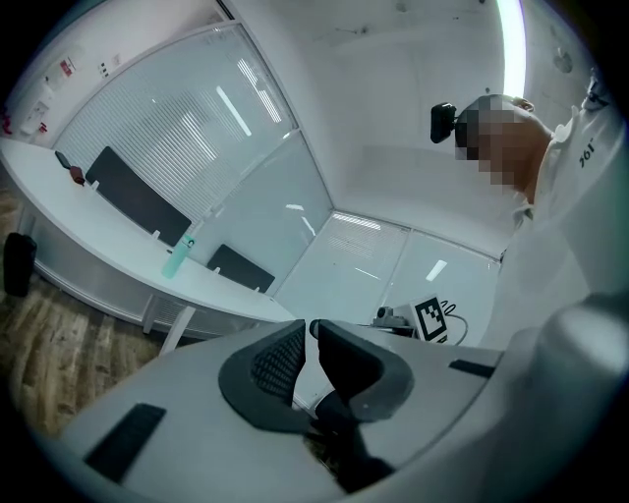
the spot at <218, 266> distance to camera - 1.16 m
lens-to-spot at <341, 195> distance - 2.28 m
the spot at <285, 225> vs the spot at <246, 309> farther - The spot at <285, 225>
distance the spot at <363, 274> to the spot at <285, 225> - 1.04 m
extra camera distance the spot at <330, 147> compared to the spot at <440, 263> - 0.41 m
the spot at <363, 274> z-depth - 1.61 m
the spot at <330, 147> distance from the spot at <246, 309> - 2.06 m
